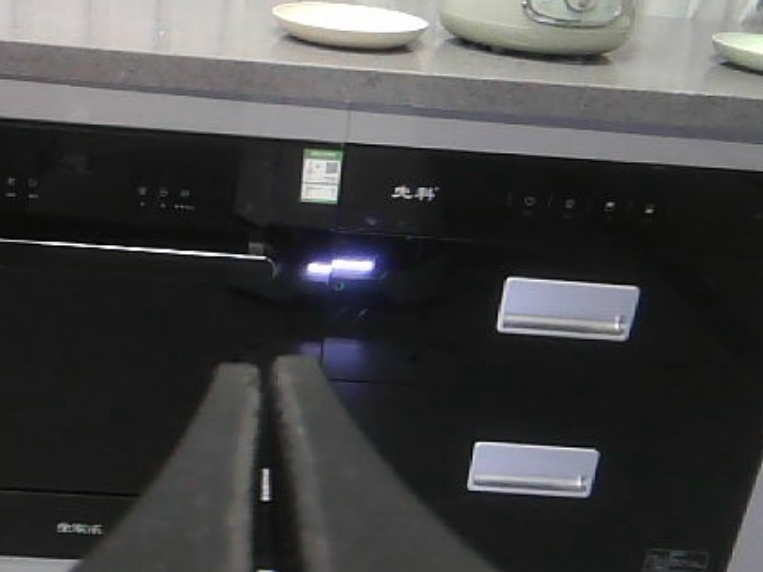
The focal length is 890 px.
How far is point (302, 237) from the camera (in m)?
1.060
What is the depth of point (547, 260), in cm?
107.5
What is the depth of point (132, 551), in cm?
7.5
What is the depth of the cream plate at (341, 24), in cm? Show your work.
Actual span ≈ 17.4 cm
Edges: (277, 18), (421, 32)
Apparent span = √((421 - 277)² + (32 - 18)²) = 145 px
Distance = focal length · actual span / apparent span = 890 · 17.4 / 145 = 106.8 cm
